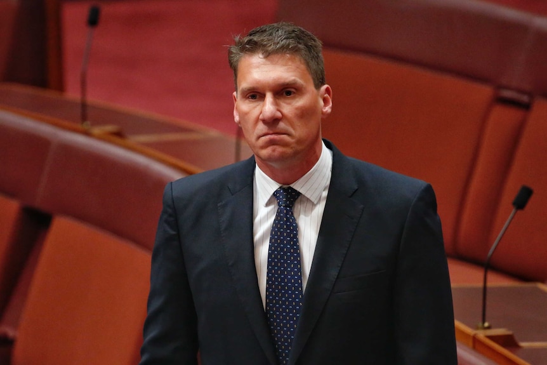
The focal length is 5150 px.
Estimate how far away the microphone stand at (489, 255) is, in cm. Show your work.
Edges: (514, 206), (484, 329)
Physical span across the line of sight: about 23.8 cm
Apparent span = sqrt((514 - 484)^2 + (329 - 206)^2) = 127 px
Distance = focal length * physical span / apparent span = 5150 * 23.8 / 127 = 965.1 cm
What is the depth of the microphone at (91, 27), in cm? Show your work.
Edges: (93, 4), (82, 125)
Physical span across the line of sight: about 28.4 cm
Apparent span = sqrt((93 - 82)^2 + (125 - 4)^2) = 121 px
Distance = focal length * physical span / apparent span = 5150 * 28.4 / 121 = 1208.8 cm
